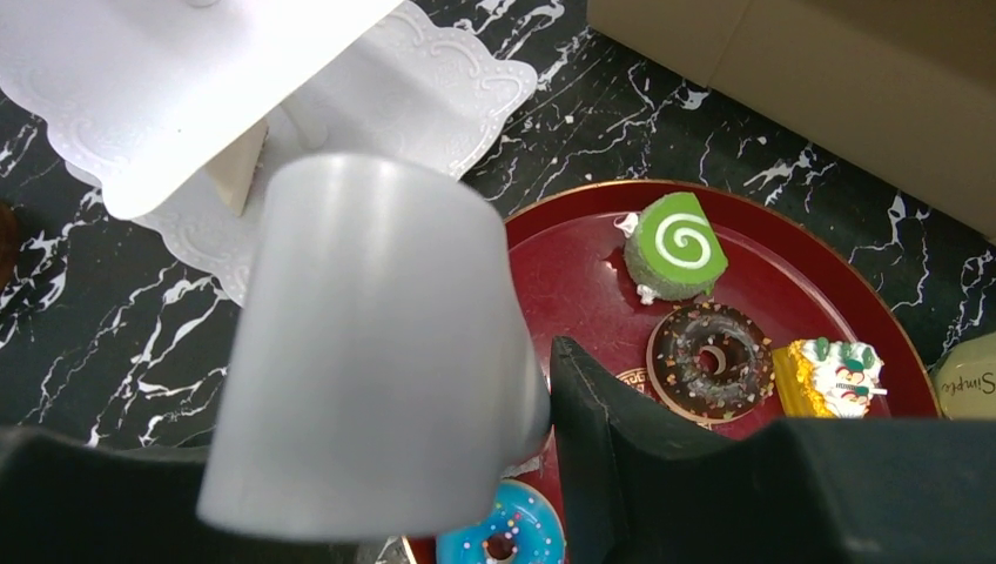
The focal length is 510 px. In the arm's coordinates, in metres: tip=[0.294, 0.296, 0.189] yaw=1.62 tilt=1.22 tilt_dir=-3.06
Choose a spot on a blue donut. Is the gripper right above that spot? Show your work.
Blue donut: at (520, 534)
Going straight down, the gripper lands at: (472, 347)
Offset right in the picture ≈ 0.009 m
Offset up in the picture ≈ -0.065 m
Picture right, in the arm's axes = (cos(yaw), sin(yaw)) = (cos(1.62), sin(1.62)) = (-0.049, 0.999)
Picture up, in the arm's axes = (-sin(yaw), cos(yaw)) = (-0.999, -0.049)
Move = offset right * picture right + offset up * picture up = 0.009 * (-0.049, 0.999) + (-0.065) * (-0.999, -0.049) = (0.064, 0.012) m
Goal = tip + move = (0.294, 0.296) + (0.064, 0.012) = (0.358, 0.308) m
Distance to move = sqrt(0.064^2 + 0.012^2) = 0.065 m
Lined up (within 0.02 m)? 0.065 >= 0.02, so no
